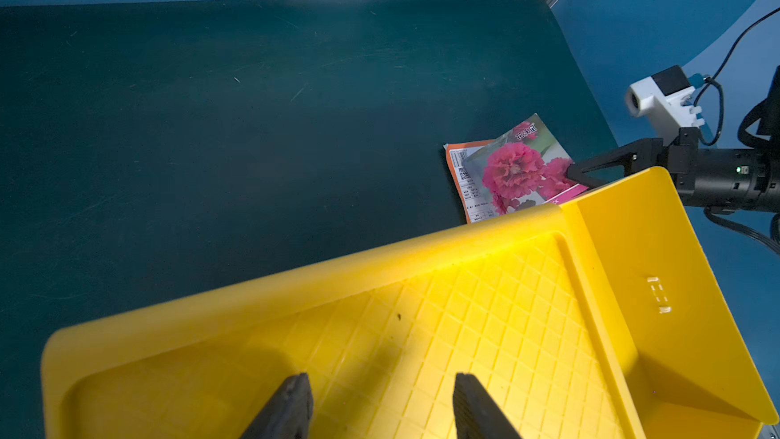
Are you pointing at the orange seed bag at [457, 153] closely enough that the miss is under 2 inches?
Answer: No
How far into the scene is the orange seed bag at [457, 153], counting from the camera?
Answer: 16.0 inches
